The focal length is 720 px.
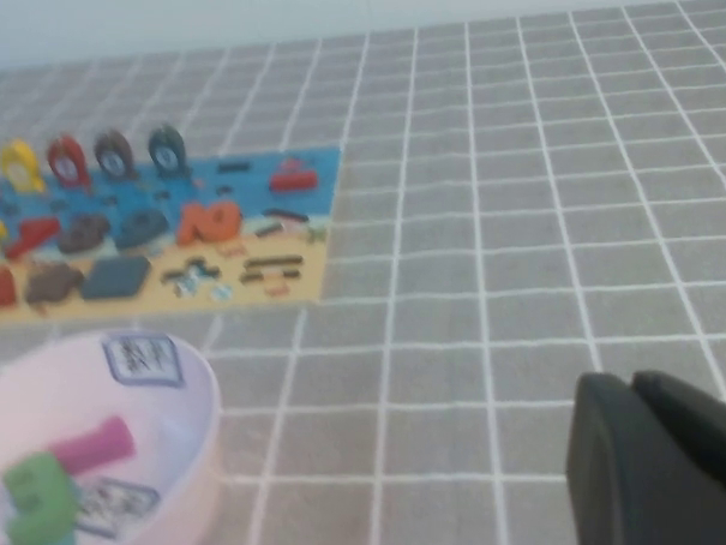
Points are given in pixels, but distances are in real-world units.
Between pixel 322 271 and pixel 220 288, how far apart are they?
6.0 cm

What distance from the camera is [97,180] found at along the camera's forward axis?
553 mm

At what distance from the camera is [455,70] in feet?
2.102

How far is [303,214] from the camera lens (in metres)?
0.472

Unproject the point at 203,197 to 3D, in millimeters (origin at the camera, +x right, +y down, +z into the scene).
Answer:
(-112, -53, 509)

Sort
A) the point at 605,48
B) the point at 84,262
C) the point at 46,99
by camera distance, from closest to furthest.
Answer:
1. the point at 84,262
2. the point at 605,48
3. the point at 46,99

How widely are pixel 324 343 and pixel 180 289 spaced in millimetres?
105

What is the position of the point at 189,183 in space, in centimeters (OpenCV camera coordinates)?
(-12.7, -6.5, 52.9)

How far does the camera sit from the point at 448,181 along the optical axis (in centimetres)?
48.6

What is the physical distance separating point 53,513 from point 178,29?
63.4 centimetres

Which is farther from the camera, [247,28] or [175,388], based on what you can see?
[247,28]

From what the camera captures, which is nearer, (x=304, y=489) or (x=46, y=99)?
(x=304, y=489)

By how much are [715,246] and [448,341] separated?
15.4cm

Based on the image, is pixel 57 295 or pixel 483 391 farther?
pixel 57 295

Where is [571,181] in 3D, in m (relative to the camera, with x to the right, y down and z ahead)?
(0.132, -0.057, 0.464)

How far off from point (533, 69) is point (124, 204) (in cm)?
34.9

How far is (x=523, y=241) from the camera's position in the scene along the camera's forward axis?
41.9cm

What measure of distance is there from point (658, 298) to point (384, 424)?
0.500 feet

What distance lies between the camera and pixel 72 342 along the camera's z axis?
327 millimetres

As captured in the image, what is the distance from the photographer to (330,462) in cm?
31.0

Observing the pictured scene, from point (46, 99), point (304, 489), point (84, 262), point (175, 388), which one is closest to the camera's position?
point (304, 489)

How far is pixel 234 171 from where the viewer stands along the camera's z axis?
535mm

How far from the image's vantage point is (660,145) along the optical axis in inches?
19.05
